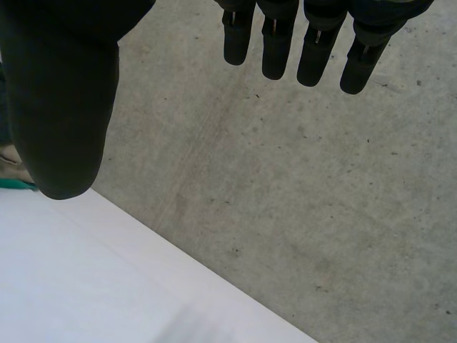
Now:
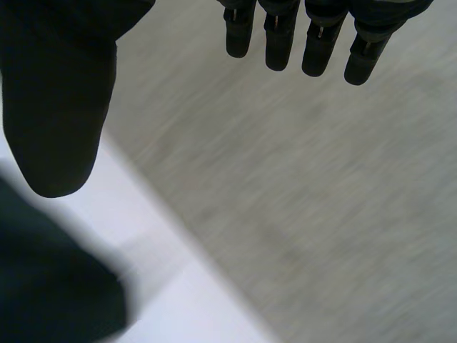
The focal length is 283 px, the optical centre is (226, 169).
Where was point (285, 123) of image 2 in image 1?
[277, 151]
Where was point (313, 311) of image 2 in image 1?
[362, 310]
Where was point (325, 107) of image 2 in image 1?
[306, 127]
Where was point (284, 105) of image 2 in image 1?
[271, 136]
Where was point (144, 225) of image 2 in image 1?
[184, 277]
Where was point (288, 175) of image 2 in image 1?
[294, 194]
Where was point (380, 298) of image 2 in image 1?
[416, 278]
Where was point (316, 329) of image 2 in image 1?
[371, 327]
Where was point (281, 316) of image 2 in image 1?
[334, 325]
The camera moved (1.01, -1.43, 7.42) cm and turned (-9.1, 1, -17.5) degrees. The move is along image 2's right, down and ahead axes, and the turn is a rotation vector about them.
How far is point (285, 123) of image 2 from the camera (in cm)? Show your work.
Match in image 1: (277, 151)
Lens distortion: small
With the camera's turn undone = (277, 151) rotated by (9.1, -1, 17.5) degrees = (283, 122)
Parallax in x = 283 - 285 = -2 px, too small to triangulate
Depth by eye ≈ 57.1 cm
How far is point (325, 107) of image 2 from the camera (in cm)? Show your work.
Match in image 1: (306, 127)
Lens distortion: small
With the camera's turn undone = (306, 127) rotated by (9.1, -1, 17.5) degrees = (319, 107)
Parallax in x = 319 - 325 = -6 px, too small to triangulate
Depth by eye ≈ 54.9 cm
